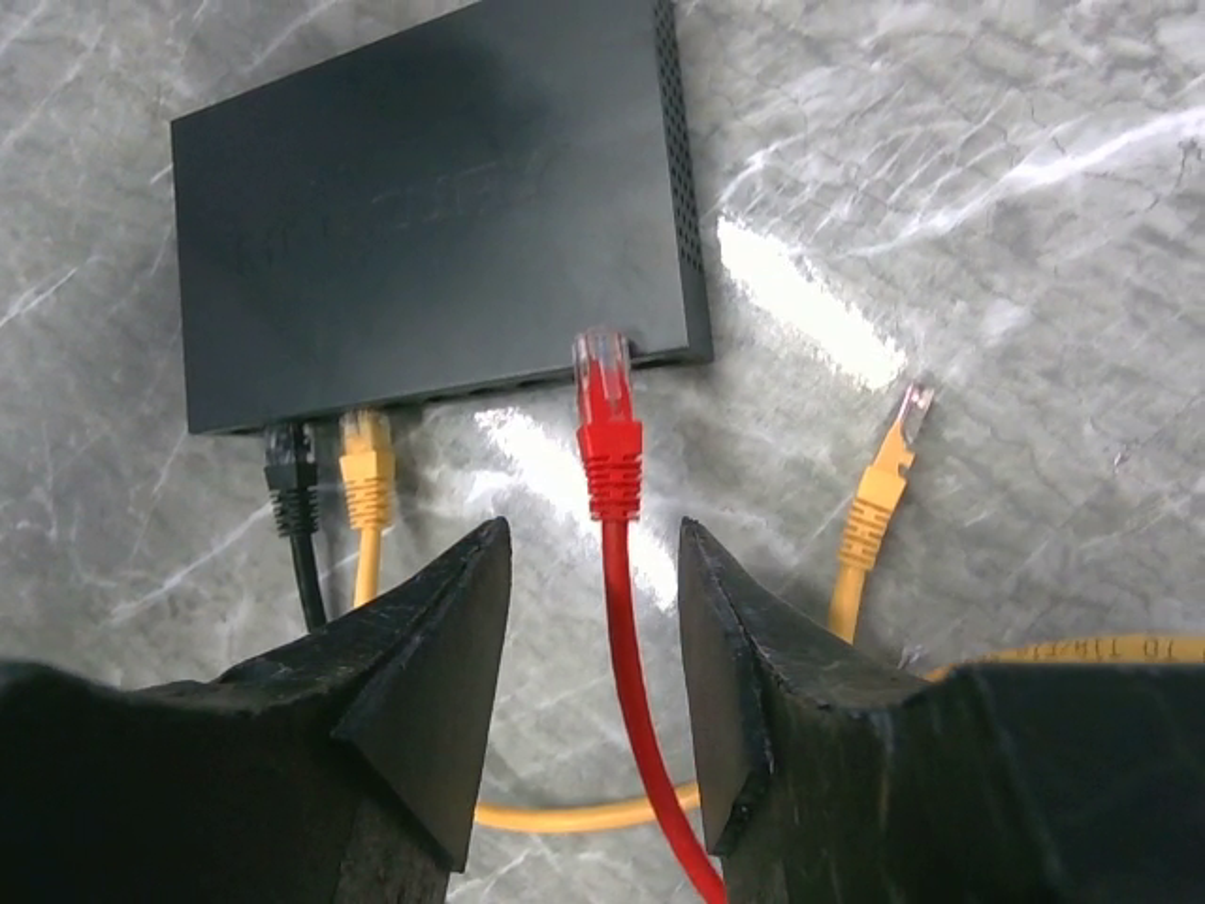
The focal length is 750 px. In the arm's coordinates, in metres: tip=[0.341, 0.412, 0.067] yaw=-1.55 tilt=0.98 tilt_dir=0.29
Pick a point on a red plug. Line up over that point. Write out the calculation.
Red plug: pixel (607, 405)
Going straight down, the gripper lands at: (608, 537)
Error right in the image ≈ -0.001 m
Error up in the image ≈ 0.029 m
Image right, in the arm's axes = (cos(yaw), sin(yaw)) = (cos(-1.55), sin(-1.55)) = (0.021, -1.000)
Image up, in the arm's axes = (-sin(yaw), cos(yaw)) = (1.000, 0.021)
Move = error right × image right + error up × image up = -0.001 × (0.021, -1.000) + 0.029 × (1.000, 0.021) = (0.029, 0.002) m
Goal = tip + move = (0.341, 0.412) + (0.029, 0.002) = (0.370, 0.414) m
Length of the move = √(0.029² + 0.002²) = 0.029 m
Lined up before the move (within 0.02 m)? 0.029 ≥ 0.02, so no
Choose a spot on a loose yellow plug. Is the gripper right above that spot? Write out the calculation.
Loose yellow plug: pixel (885, 481)
Going straight down, the gripper lands at: (608, 537)
Error right in the image ≈ 0.054 m
Error up in the image ≈ 0.012 m
Image right, in the arm's axes = (cos(yaw), sin(yaw)) = (cos(-1.55), sin(-1.55)) = (0.021, -1.000)
Image up, in the arm's axes = (-sin(yaw), cos(yaw)) = (1.000, 0.021)
Move = error right × image right + error up × image up = 0.054 × (0.021, -1.000) + 0.012 × (1.000, 0.021) = (0.013, -0.054) m
Goal = tip + move = (0.341, 0.412) + (0.013, -0.054) = (0.354, 0.358) m
Length of the move = √(0.013² + (-0.054)²) = 0.056 m
Lined up (within 0.02 m)? 0.056 ≥ 0.02, so no
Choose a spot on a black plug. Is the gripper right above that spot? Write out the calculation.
Black plug: pixel (287, 462)
Going straight down, the gripper lands at: (608, 537)
Error right in the image ≈ -0.114 m
Error up in the image ≈ 0.018 m
Image right, in the arm's axes = (cos(yaw), sin(yaw)) = (cos(-1.55), sin(-1.55)) = (0.021, -1.000)
Image up, in the arm's axes = (-sin(yaw), cos(yaw)) = (1.000, 0.021)
Move = error right × image right + error up × image up = -0.114 × (0.021, -1.000) + 0.018 × (1.000, 0.021) = (0.016, 0.114) m
Goal = tip + move = (0.341, 0.412) + (0.016, 0.114) = (0.357, 0.526) m
Length of the move = √(0.016² + 0.114²) = 0.115 m
Lined up (within 0.02 m)? 0.115 ≥ 0.02, so no
